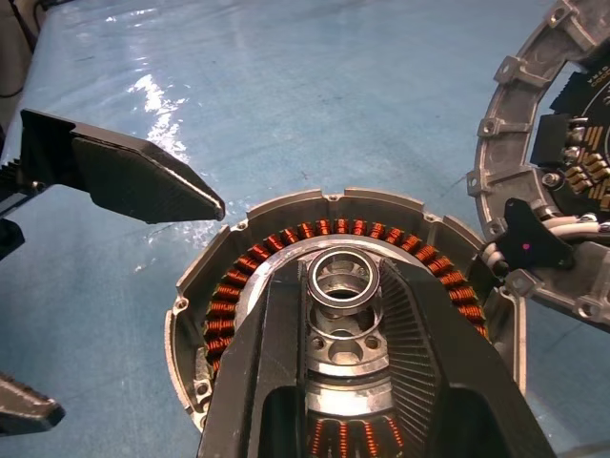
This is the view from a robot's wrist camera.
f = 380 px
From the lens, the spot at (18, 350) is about 13.6 cm away.
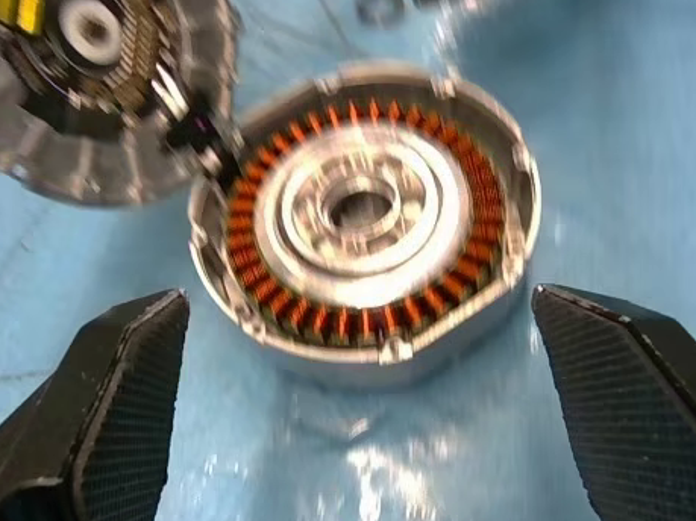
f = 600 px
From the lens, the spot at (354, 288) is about 15.7 cm away.
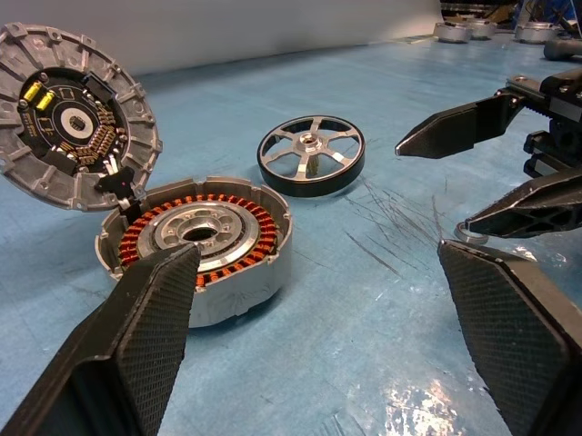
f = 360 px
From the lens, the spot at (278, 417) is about 13.5 cm away.
